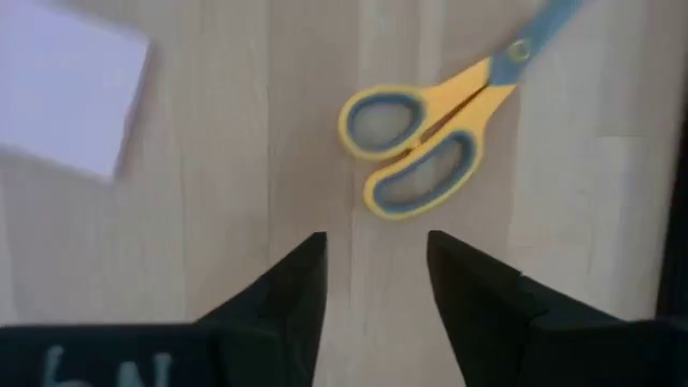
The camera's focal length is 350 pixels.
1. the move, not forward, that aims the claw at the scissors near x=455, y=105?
Approximately 5.1 centimetres to the right and 3.4 centimetres up.
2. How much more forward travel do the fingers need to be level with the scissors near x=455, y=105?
Roughly 10.0 centimetres ahead of the tips.
